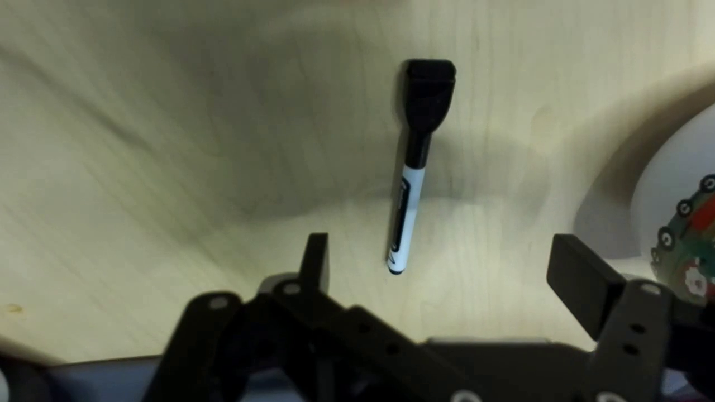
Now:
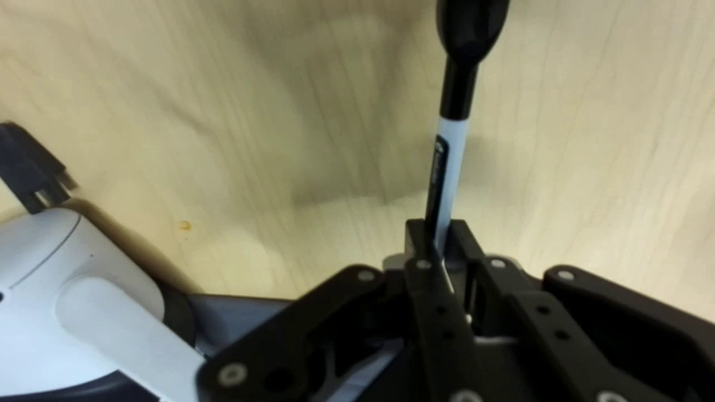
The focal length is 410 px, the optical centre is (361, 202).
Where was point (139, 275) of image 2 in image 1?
out of view
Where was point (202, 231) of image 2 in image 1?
[36, 310]
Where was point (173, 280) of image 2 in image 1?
[26, 355]
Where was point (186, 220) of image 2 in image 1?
[13, 304]
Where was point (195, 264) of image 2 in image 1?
[44, 339]
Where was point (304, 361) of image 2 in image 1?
on the gripper
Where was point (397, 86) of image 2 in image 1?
[177, 156]
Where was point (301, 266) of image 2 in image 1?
[156, 325]
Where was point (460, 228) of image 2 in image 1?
on the gripper
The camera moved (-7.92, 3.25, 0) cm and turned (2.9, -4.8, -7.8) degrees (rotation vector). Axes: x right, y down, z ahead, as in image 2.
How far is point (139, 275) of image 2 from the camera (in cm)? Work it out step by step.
In image 1: out of view, so can't triangulate
Depth ≈ 24.9 cm
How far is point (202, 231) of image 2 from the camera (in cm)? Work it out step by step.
In image 1: (36, 310)
Lens distortion: small
Corrected for the turn = (36, 310) rotated by (-2.9, 4.8, 7.8) degrees = (73, 284)
Parallax in x = 73 - 202 = -129 px
Pixels from centre = 73 - 361 = -288 px
Depth = (focal length × move right - pixels from centre × move ahead) / parallax = (410 × (-7.92) - (-288) × 0) / (-129) = (-3247.2 - 0) / (-129) = -3247.2 / (-129) = 25.2 cm
